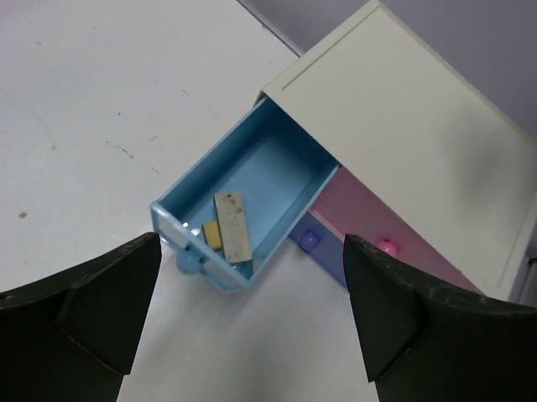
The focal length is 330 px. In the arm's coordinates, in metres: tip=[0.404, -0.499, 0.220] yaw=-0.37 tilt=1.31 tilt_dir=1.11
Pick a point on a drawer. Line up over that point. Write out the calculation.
Drawer: at (267, 159)
Going straight down, the gripper lands at: (229, 261)
Error right in the picture ≈ 0.044 m
Error up in the picture ≈ 0.109 m
Picture right, in the arm's axes = (cos(yaw), sin(yaw)) = (cos(-0.37), sin(-0.37)) = (0.932, -0.362)
Picture up, in the arm's axes = (-sin(yaw), cos(yaw)) = (0.362, 0.932)
Move = error right · picture right + error up · picture up = 0.044 · (0.932, -0.362) + 0.109 · (0.362, 0.932) = (0.080, 0.086) m
New position = tip + move = (0.404, -0.499) + (0.080, 0.086) = (0.484, -0.413) m
Length of the move = √(0.080² + 0.086²) = 0.117 m
Lined up before the move (within 0.02 m)? 0.117 ≥ 0.02, so no
